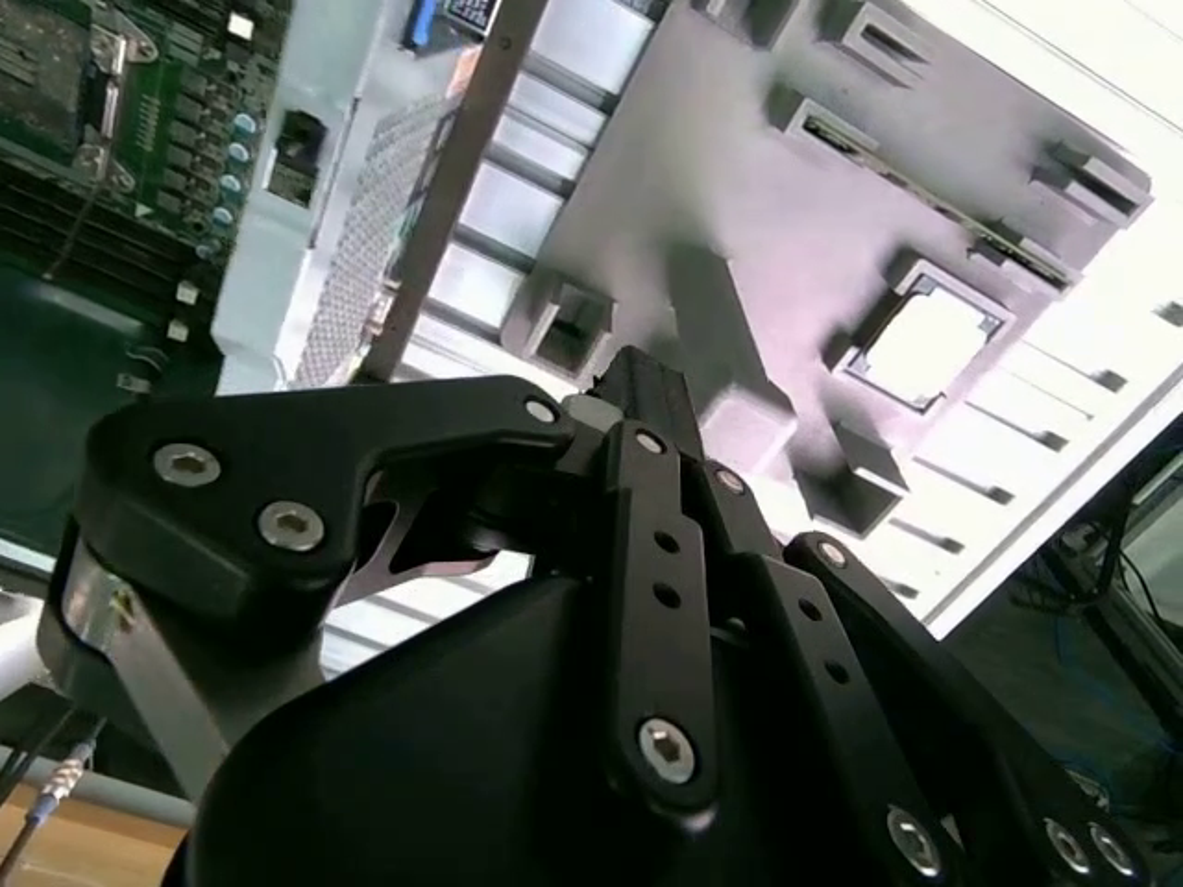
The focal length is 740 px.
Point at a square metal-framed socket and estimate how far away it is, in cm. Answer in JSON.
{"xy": [930, 337], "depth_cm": 33.1}
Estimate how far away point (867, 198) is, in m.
0.32
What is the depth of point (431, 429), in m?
0.10
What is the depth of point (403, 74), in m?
0.18
